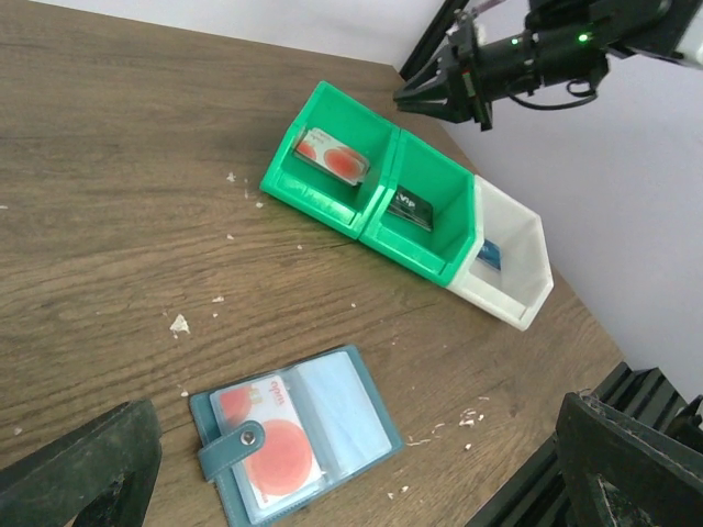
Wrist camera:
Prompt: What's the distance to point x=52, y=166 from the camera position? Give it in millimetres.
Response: 379 mm.

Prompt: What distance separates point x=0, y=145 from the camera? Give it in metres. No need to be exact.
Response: 0.37 m.

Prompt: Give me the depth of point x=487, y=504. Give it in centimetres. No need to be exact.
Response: 40 cm.

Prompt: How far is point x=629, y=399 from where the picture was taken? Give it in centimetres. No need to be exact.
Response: 61 cm.

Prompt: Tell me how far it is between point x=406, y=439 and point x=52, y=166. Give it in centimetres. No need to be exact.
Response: 40 cm.

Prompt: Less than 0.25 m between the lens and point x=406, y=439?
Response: No.

